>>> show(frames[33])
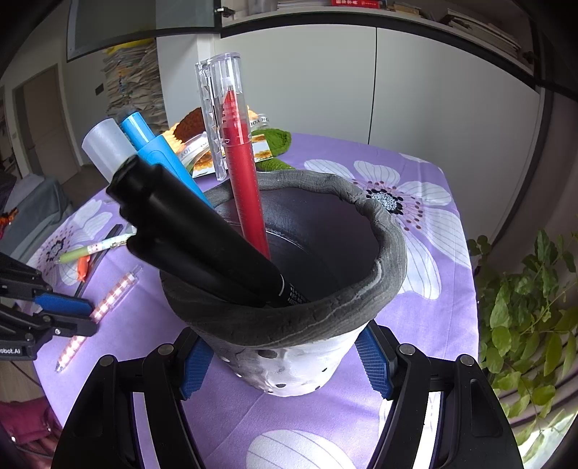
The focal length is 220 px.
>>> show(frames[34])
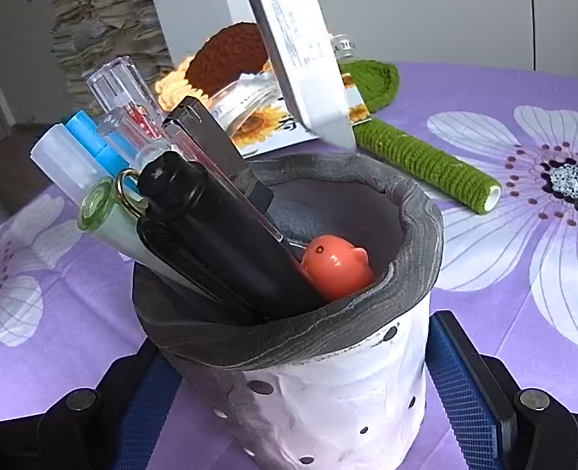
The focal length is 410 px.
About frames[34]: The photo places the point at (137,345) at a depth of 0.21 m.
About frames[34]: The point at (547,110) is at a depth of 0.30 m.
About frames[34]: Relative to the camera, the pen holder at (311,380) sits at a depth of 0.08 m.
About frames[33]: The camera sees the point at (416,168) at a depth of 0.32 m.
